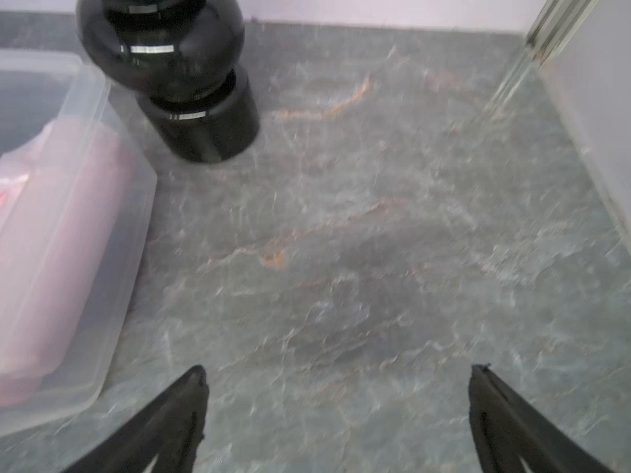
vertical distance from gripper axis to the storage box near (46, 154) (tool frame)? Use millimetres.
up: 61
State the lateral offset of the storage box with respect to the gripper tips. Use millimetres.
left: 147
Estimate the camera's range to the storage box. Use millimetres.
135
